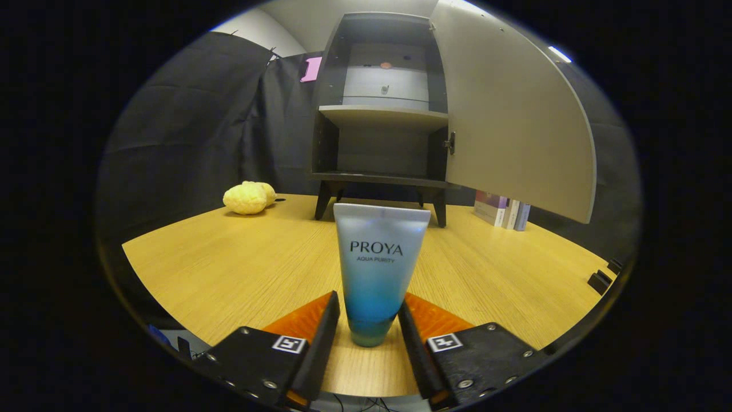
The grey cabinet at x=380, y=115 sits 16 inches from the camera.
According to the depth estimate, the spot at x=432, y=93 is 21 inches from the camera.
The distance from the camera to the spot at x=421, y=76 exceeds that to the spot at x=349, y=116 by 5 inches.
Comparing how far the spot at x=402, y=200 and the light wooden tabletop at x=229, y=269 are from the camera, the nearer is the light wooden tabletop at x=229, y=269.
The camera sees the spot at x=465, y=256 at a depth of 11 inches.
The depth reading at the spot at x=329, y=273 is 9 inches.
